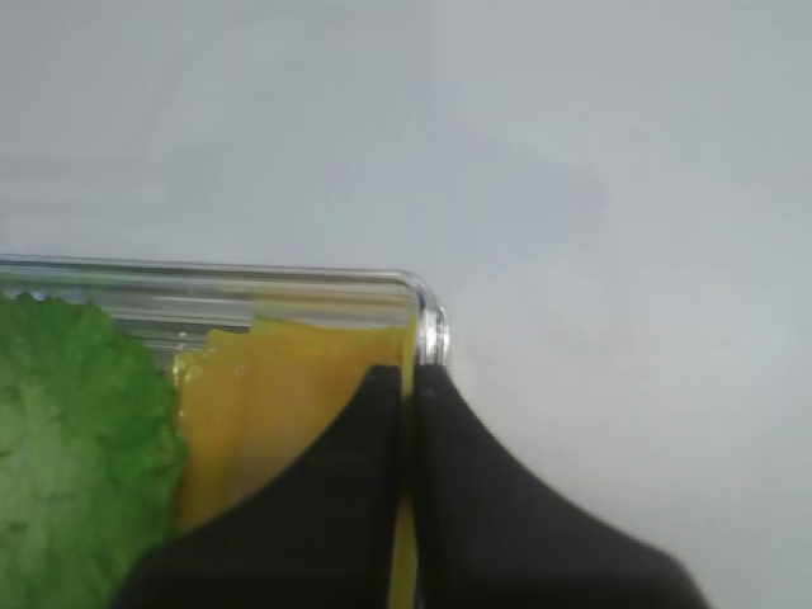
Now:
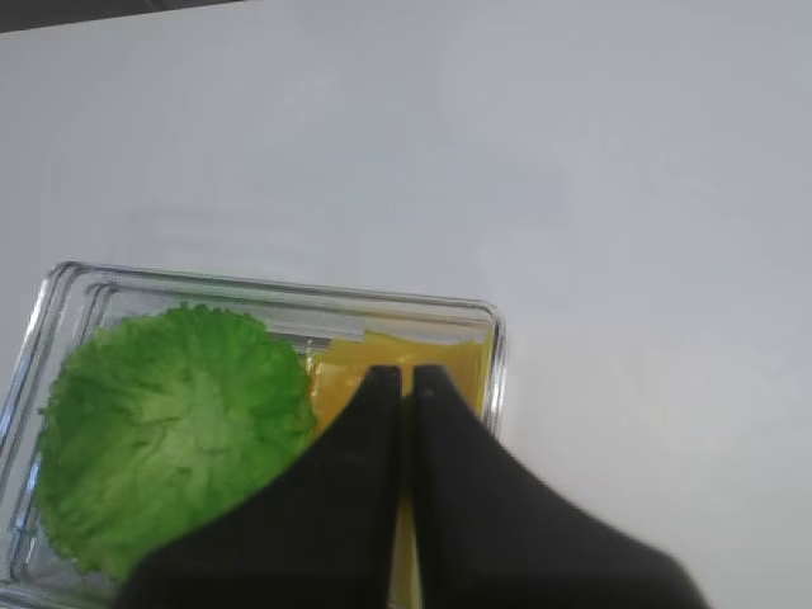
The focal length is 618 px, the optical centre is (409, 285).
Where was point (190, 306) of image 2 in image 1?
[10, 296]
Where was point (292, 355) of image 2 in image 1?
[148, 360]
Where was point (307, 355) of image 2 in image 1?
[176, 356]
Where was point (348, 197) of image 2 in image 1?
[234, 130]
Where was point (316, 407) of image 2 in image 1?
[186, 432]
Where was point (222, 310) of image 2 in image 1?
[53, 299]
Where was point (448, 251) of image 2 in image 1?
[370, 196]
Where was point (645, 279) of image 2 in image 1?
[637, 217]
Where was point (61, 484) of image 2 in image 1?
out of view
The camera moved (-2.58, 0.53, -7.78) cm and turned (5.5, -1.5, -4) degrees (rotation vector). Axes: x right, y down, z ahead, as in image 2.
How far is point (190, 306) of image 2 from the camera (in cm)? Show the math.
Match in image 1: (10, 296)
Lens distortion: small
With the camera's turn undone = (10, 296) rotated by (-5.5, 1.5, 4) degrees = (29, 328)
Parallax in x = 29 − 190 = -161 px
Pixels from centre = 29 − 409 = -380 px
Depth = (focal length × move right − pixels from centre × move ahead) ÷ parallax = (618 × (-2.58) − (-380) × (-7.78)) ÷ (-161) = (-1594.44 − 2956.4) ÷ (-161) = -4550.84 ÷ (-161) = 28.3 cm
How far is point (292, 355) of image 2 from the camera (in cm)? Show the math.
Match in image 1: (148, 360)
Lens distortion: small
With the camera's turn undone = (148, 360) rotated by (-5.5, 1.5, 4) degrees = (156, 402)
Parallax in x = 156 − 292 = -136 px
Pixels from centre = 156 − 409 = -253 px
Depth = (focal length × move right − pixels from centre × move ahead) ÷ parallax = (618 × (-2.58) − (-253) × (-7.78)) ÷ (-136) = (-1594.44 − 1968.34) ÷ (-136) = -3562.78 ÷ (-136) = 26.2 cm
